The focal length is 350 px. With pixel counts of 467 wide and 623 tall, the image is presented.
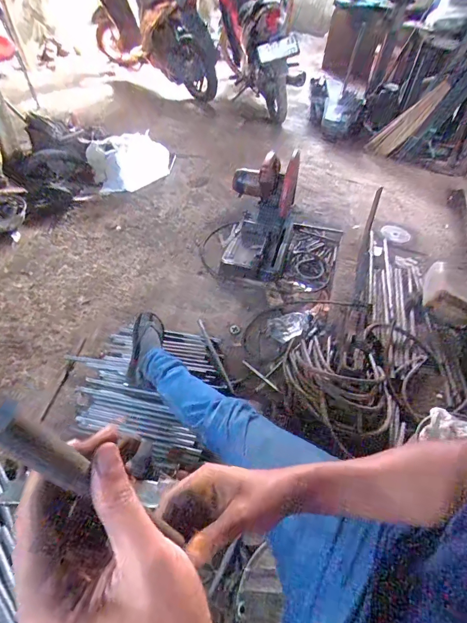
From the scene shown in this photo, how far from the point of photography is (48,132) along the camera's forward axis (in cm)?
206.9

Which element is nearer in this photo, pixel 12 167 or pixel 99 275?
pixel 99 275

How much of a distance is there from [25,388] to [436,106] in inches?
108.87

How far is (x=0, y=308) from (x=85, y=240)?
0.489m

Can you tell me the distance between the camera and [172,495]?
309 mm

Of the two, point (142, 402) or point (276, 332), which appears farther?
point (276, 332)

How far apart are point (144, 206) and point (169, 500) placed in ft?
5.753

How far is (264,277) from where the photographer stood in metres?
1.438

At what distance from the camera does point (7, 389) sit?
1.059 metres

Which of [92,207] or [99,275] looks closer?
[99,275]

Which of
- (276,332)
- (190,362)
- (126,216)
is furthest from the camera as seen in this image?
(126,216)

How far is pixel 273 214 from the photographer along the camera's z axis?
5.158ft

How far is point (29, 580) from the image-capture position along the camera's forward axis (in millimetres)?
148

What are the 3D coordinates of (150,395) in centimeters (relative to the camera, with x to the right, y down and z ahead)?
(-24.2, 24.5, 102.5)

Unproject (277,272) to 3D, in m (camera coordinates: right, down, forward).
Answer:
(0.180, -0.159, 1.426)

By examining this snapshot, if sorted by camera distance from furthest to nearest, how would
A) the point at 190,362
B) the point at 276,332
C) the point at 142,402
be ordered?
the point at 276,332 > the point at 190,362 > the point at 142,402

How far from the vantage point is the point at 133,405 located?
3.293ft

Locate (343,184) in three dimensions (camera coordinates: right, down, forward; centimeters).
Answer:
(65.7, -75.9, 209.1)

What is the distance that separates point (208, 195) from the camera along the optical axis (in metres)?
1.988

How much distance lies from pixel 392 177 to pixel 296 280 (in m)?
1.224

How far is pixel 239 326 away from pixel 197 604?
111.0 centimetres

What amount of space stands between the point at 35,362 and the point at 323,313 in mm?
1026

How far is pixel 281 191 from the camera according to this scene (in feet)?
4.671
